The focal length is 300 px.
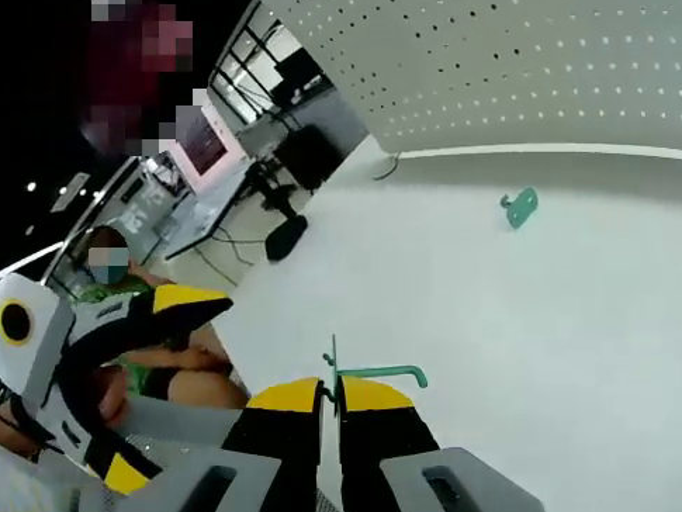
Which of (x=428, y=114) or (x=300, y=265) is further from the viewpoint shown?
(x=300, y=265)

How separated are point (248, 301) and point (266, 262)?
91 millimetres

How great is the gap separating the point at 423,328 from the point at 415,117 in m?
0.30

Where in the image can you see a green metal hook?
(377,372)

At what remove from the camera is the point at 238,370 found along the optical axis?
371 millimetres

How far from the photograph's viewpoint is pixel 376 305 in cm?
30.7

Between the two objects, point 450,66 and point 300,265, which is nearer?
point 450,66

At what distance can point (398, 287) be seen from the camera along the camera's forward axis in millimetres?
305

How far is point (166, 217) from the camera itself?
4.41 meters

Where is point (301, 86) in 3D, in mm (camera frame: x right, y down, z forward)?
(-365, -1606, 2475)

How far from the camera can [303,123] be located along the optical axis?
2.46 meters

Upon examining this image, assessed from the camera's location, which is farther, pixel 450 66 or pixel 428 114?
pixel 428 114

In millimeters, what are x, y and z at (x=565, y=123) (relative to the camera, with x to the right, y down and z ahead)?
(249, -140, 231)

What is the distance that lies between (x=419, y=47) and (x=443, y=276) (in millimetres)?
264

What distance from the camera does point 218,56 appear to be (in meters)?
4.69

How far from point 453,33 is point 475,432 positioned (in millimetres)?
366

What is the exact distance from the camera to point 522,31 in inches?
7.16

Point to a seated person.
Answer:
(114, 286)

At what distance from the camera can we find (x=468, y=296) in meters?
0.24
